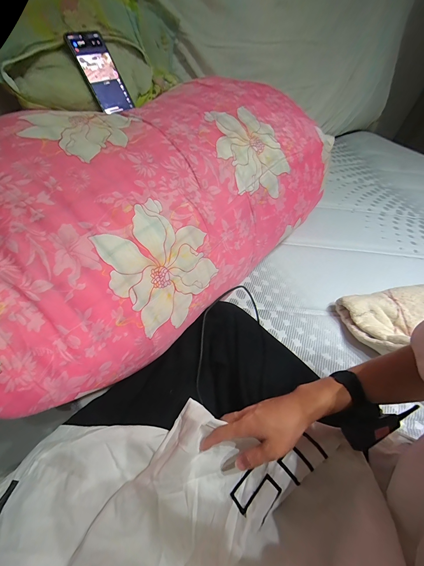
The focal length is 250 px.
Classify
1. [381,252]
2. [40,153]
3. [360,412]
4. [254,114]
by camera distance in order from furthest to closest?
[381,252], [254,114], [40,153], [360,412]

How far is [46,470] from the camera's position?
1.296 ft

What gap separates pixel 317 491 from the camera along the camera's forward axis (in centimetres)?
35.4

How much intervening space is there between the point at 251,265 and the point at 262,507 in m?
0.414

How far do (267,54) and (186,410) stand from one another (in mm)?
1268

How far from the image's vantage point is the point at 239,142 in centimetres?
49.6

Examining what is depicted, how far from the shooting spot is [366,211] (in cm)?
105.2

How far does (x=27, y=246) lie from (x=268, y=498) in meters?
0.473

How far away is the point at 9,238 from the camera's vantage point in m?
0.332

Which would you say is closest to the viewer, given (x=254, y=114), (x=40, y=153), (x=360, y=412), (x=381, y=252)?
(x=360, y=412)

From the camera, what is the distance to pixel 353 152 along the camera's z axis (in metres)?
1.422

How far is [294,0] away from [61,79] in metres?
0.733

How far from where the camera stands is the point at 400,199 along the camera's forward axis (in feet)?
3.802

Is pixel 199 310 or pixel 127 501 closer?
pixel 127 501

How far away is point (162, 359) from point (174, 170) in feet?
1.147

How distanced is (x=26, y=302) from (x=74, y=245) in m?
0.097

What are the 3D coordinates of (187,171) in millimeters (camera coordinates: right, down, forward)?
(-42, -193, 435)

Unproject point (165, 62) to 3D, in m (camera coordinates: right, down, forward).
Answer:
(-0.127, -0.599, 0.684)

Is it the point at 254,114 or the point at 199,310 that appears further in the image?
the point at 254,114

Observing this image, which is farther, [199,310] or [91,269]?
[199,310]

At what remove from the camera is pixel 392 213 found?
42.02 inches

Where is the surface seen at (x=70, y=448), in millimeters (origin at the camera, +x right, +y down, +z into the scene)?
(-231, 269, 410)

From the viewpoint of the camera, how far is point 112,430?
413 millimetres
